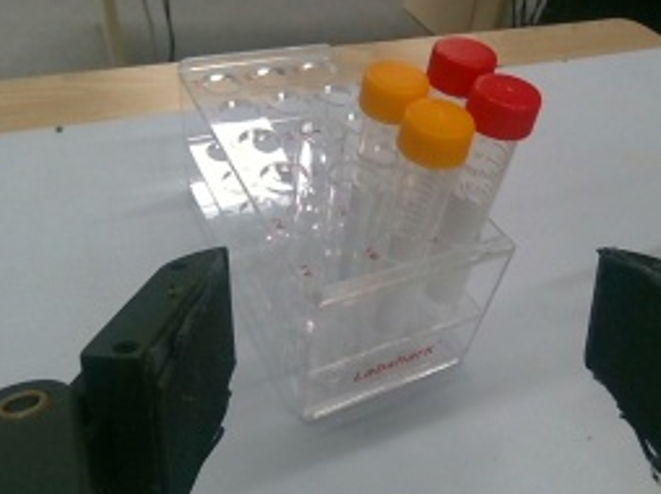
Input: Panning which way, left or right, would be sensible if you want the red cap at [506, 100] centred in the shot?
Output: right
Input: Suppose the red cap at [506, 100] gets bumped leftward in the photo. Does that move it toward the centre?
Output: yes
